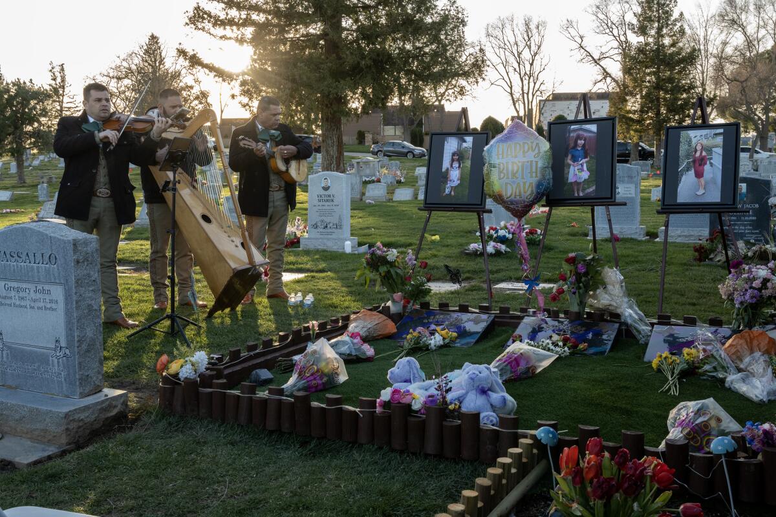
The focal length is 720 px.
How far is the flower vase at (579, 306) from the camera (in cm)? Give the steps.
Opposite edges: (579, 293), (579, 319)
Physical size ≈ 21.5 cm
Size in the image = 319 - 293 = 26 px
Distance from the camera = focal length × physical size / size in the image = 720 × 21.5 / 26 = 595.4 cm
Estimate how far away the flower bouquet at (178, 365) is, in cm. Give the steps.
Opposite edges: (155, 368), (208, 362)
Physical size ≈ 34.4 cm
Size in the image = √((208 - 155)² + (368 - 362)²) = 53 px
Distance from the camera = focal length × physical size / size in the image = 720 × 34.4 / 53 = 467.3 cm
